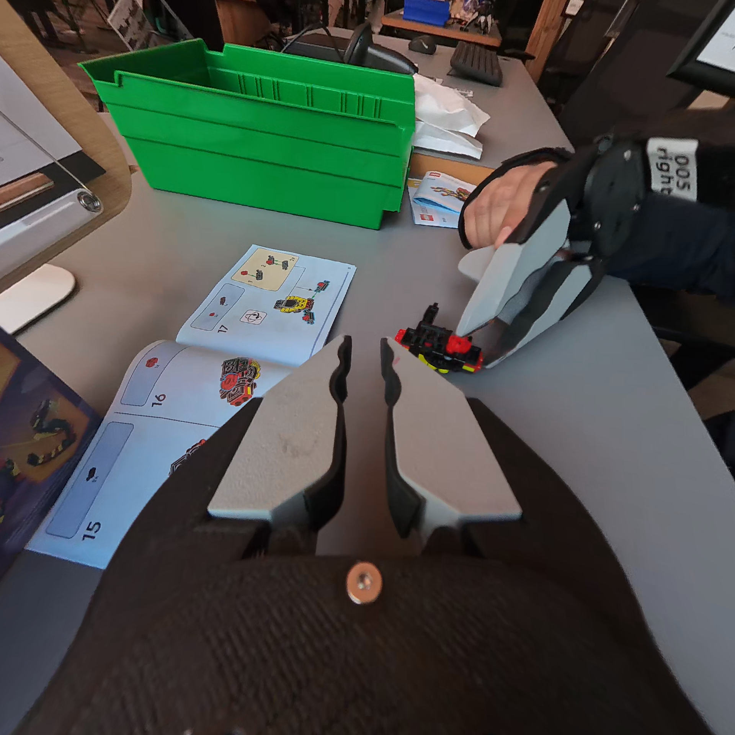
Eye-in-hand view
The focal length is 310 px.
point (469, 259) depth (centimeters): 23
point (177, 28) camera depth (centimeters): 232
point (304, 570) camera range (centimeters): 5
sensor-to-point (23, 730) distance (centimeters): 4
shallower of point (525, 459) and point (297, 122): point (525, 459)
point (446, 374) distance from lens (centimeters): 23
